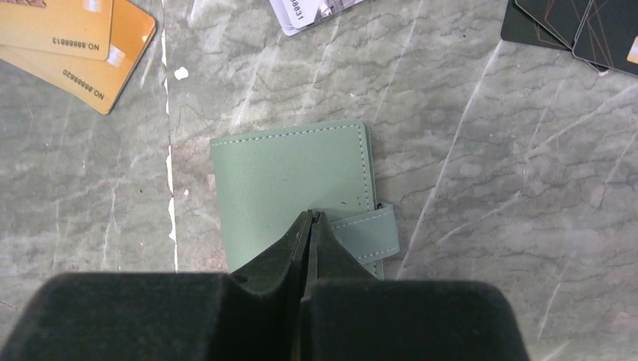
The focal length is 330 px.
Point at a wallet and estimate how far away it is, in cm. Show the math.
Position in the image: (291, 171)
Opposite edges: (220, 219), (375, 197)
Span in pixels = sqrt((375 - 220)^2 + (219 - 197)^2) = 157 px
Real span: about 7.5 cm
Distance from the camera = focal length * real span / span in pixels = 330 * 7.5 / 157 = 15.8 cm
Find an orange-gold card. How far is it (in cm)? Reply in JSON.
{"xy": [60, 26], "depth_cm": 15.7}
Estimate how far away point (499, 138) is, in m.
0.155
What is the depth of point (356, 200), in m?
0.153
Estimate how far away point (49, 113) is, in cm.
16.5
